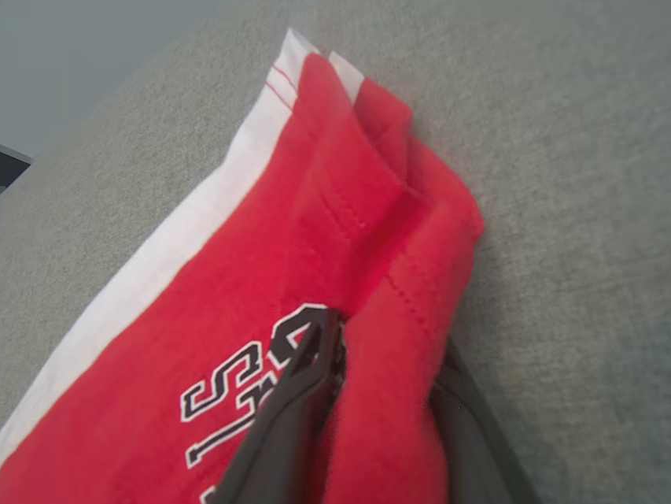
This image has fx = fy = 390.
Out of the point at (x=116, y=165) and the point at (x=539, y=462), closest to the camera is the point at (x=539, y=462).
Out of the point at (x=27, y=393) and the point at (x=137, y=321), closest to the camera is the point at (x=137, y=321).
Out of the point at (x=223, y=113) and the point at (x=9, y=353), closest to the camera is the point at (x=223, y=113).
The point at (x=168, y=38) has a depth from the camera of 20 centimetres.
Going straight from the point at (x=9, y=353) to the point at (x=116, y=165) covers 11 centimetres.
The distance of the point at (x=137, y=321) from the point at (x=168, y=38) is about 14 centimetres.
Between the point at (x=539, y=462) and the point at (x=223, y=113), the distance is 14 centimetres.
